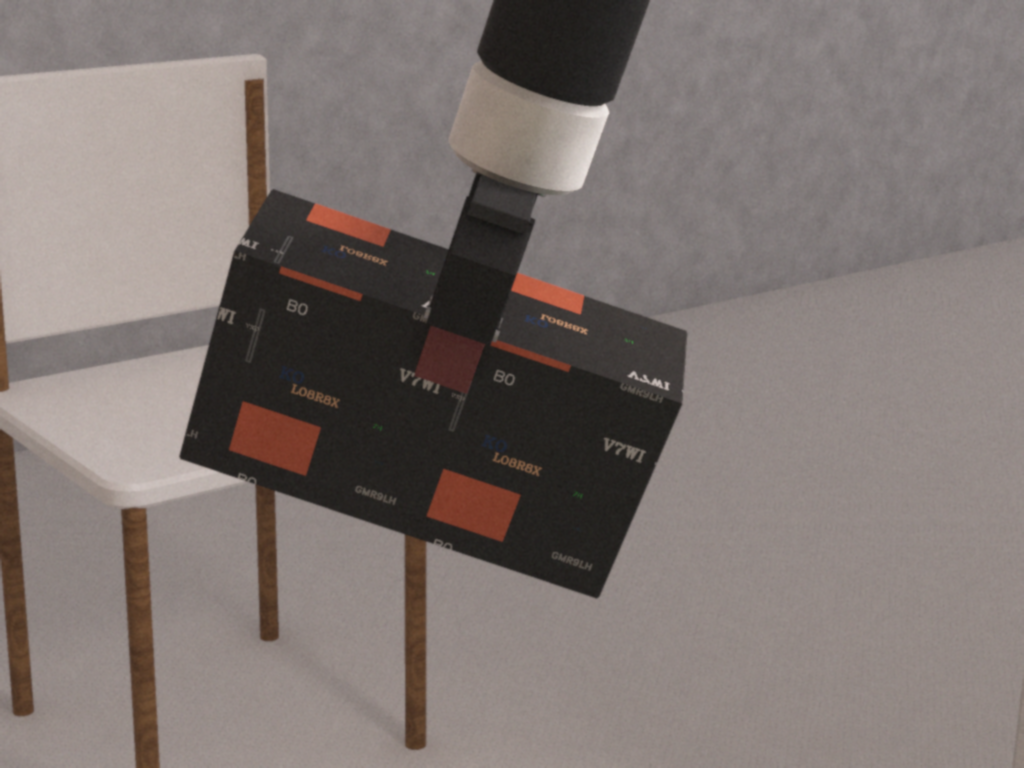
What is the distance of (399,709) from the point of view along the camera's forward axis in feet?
8.055

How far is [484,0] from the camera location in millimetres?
3718

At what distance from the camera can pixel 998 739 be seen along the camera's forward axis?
240.5 cm

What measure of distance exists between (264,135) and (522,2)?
1.778 meters

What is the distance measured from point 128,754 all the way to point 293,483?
1.691m

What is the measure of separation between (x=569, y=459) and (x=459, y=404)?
5.0 cm

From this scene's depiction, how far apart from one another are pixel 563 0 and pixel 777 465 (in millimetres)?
2739

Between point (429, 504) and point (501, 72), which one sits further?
point (429, 504)

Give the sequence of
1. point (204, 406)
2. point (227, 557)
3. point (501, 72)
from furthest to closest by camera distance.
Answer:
point (227, 557)
point (204, 406)
point (501, 72)

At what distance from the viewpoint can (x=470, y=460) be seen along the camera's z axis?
733 mm

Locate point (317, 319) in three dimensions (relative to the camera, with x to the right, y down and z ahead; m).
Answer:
(-0.077, -0.025, 0.711)

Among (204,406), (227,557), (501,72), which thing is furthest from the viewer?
(227,557)

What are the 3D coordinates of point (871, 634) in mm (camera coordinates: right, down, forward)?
(537, 374, 2694)

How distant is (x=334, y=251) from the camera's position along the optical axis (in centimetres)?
72.5

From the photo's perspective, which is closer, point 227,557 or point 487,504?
point 487,504

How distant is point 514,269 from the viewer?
2.154 feet

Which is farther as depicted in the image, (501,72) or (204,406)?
(204,406)

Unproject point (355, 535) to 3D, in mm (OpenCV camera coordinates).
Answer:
(-261, 253, 3010)

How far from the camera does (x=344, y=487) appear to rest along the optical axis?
2.451ft

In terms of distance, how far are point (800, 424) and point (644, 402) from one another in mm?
2898

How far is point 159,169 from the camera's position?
2.339m

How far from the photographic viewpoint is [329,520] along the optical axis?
10.065 feet
